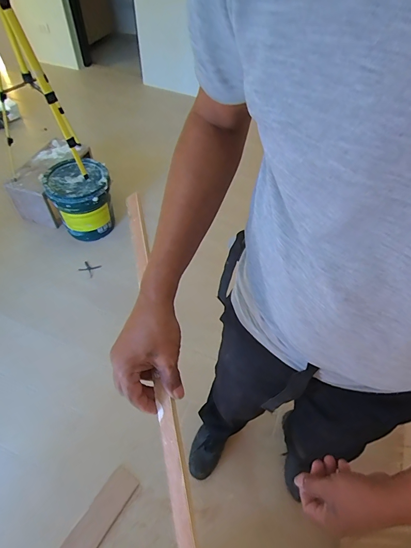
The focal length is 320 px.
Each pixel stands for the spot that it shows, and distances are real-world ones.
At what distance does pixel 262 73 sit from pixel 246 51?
0.02 metres

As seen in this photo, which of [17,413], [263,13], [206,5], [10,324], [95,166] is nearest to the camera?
[263,13]

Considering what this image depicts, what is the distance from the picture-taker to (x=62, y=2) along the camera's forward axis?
1834 millimetres

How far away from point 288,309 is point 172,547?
1.02 m

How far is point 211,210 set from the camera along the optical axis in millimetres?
407

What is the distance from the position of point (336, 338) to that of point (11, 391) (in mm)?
1342

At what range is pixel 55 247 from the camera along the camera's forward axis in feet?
5.40

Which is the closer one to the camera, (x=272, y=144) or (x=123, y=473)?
(x=272, y=144)

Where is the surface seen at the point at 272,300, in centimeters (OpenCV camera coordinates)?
(7.7, 3.1, 37.0)

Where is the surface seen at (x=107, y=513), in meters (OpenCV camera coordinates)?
(-0.309, 0.752, 1.012)

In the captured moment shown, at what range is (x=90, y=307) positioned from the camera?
1485 millimetres

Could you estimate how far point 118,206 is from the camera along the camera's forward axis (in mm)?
1863

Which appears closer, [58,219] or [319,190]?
[319,190]

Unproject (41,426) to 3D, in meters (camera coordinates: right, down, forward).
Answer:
(-0.621, 0.576, 1.215)

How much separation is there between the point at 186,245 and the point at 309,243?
0.17m

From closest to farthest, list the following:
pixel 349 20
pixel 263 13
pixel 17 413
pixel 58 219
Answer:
pixel 349 20 → pixel 263 13 → pixel 17 413 → pixel 58 219

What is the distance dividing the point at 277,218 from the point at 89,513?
1.16 meters

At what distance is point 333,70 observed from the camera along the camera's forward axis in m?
0.17

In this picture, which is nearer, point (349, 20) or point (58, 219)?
point (349, 20)

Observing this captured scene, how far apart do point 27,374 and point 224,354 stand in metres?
1.03

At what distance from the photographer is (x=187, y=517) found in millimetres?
347

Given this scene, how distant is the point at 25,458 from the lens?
114.0 centimetres

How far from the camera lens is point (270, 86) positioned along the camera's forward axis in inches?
8.03
